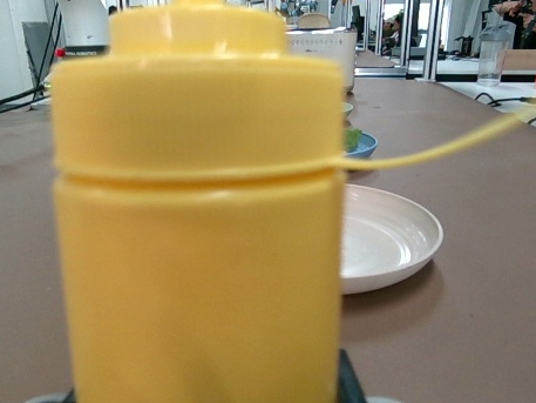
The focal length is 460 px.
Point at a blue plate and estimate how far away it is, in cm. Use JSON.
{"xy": [366, 146], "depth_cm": 66.3}
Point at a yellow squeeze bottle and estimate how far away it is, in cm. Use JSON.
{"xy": [199, 185], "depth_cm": 7.9}
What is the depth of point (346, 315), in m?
0.29
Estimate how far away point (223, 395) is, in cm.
8.8
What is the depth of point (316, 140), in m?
0.09
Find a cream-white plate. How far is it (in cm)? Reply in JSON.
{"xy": [392, 235], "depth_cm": 38.9}
